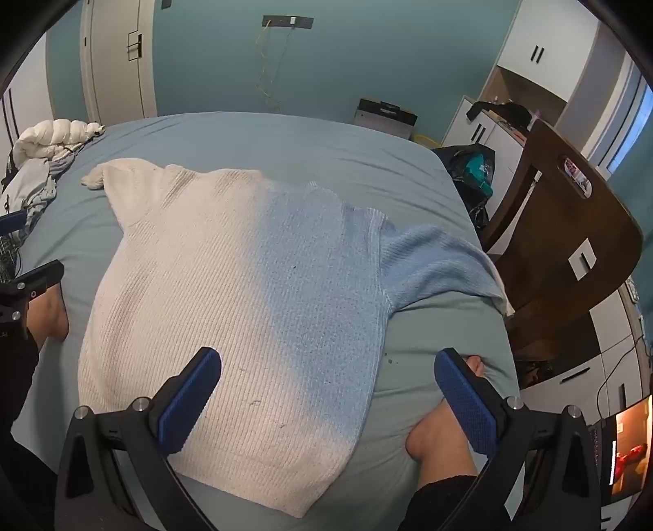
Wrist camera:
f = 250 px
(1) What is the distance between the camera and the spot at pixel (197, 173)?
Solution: 22.7 in
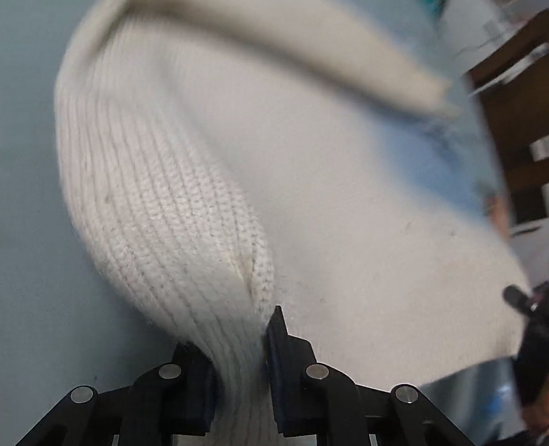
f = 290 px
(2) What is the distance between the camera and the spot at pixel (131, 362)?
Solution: 6.5 in
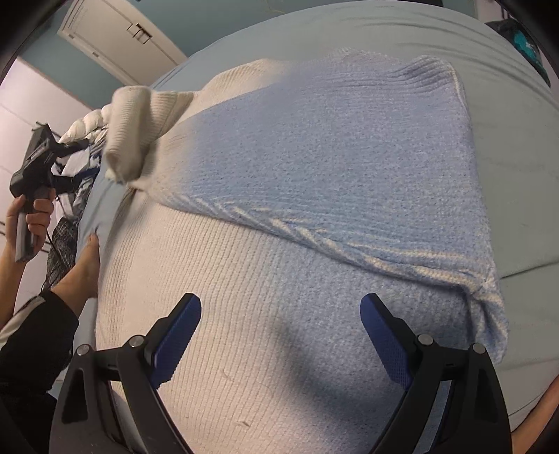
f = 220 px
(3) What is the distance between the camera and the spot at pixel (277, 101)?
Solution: 9.5 in
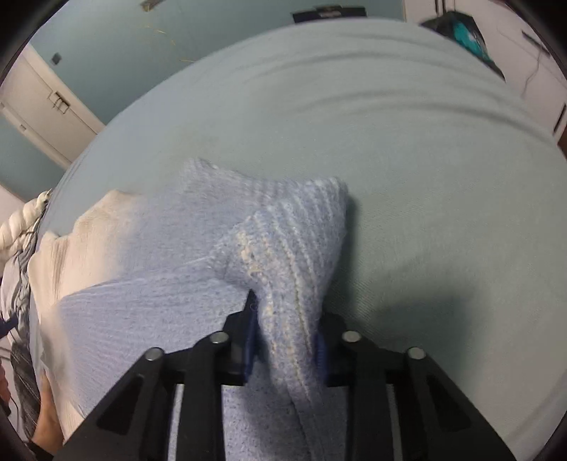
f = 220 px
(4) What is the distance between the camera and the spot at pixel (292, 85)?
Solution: 12.0 in
